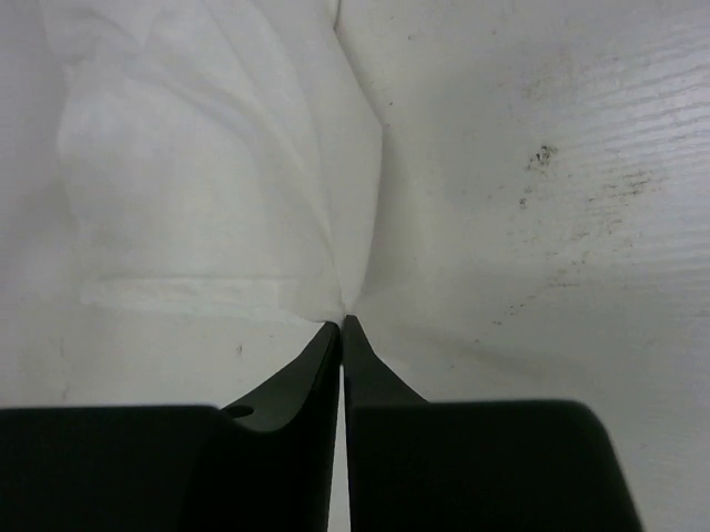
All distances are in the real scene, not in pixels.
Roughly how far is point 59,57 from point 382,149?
1.087 feet

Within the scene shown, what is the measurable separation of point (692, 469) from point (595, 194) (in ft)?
0.323

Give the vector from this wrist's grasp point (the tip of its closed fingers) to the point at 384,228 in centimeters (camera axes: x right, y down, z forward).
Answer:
(1.8, -3.8, 5.3)

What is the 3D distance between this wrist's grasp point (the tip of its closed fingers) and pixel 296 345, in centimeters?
9.8

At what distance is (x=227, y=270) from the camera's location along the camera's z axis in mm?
266

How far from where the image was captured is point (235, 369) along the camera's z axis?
0.889ft

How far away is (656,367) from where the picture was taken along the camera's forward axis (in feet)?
0.485

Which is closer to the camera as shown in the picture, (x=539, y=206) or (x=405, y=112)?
(x=539, y=206)

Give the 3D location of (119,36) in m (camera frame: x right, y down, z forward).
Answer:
(-0.170, -0.168, 0.309)

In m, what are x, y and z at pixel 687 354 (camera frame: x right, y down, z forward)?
(0.109, 0.028, 0.143)

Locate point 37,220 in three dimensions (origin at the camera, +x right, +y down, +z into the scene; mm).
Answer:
(-310, -48, 417)

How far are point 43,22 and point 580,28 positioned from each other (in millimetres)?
430

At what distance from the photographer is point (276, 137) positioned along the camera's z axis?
9.20 inches

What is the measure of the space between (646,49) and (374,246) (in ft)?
0.408

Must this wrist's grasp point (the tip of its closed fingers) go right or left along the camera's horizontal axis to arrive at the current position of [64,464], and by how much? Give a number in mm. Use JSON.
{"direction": "left", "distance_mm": 16}

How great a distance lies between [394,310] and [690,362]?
0.367 feet

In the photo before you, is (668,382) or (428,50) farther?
(428,50)

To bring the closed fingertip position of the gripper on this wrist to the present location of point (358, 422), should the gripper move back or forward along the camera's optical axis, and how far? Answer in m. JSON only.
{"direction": "back", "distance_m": 0.116}

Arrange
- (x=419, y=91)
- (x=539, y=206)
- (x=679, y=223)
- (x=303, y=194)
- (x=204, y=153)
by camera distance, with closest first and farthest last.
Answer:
(x=679, y=223), (x=539, y=206), (x=419, y=91), (x=303, y=194), (x=204, y=153)

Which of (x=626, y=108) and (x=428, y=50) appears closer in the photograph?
(x=626, y=108)

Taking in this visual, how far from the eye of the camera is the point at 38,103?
39.2cm

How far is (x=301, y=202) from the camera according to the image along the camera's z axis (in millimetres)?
228

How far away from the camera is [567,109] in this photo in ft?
0.510

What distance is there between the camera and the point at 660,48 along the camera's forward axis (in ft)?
0.455

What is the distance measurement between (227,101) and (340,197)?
10.0 cm

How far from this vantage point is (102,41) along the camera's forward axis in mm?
322

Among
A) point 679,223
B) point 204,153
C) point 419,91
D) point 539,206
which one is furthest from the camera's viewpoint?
point 204,153
